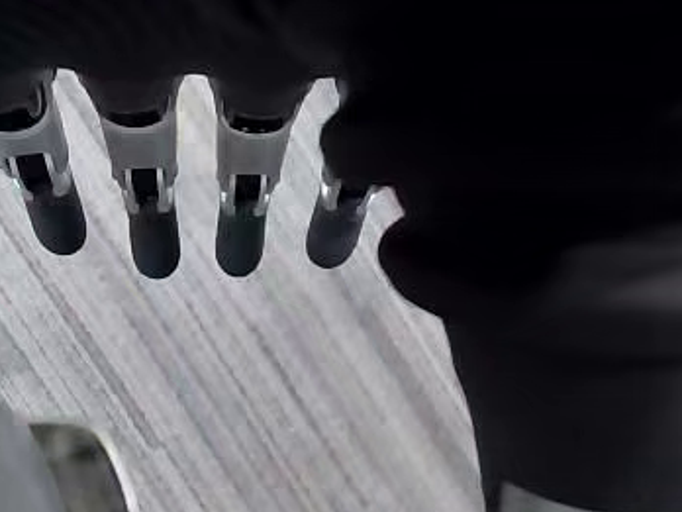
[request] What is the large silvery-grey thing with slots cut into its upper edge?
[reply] A slotted metal part
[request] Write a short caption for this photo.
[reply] Close-up of a notched piece against darkness
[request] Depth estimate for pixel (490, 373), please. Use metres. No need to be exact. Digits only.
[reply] 0.07
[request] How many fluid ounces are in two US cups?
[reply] 16 fluid ounces
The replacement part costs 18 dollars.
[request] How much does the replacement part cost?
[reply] The replacement part costs 18 dollars.
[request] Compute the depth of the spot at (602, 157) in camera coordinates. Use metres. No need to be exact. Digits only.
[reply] 0.05
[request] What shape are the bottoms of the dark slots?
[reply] They are rounded, like the bottom of a letter U.
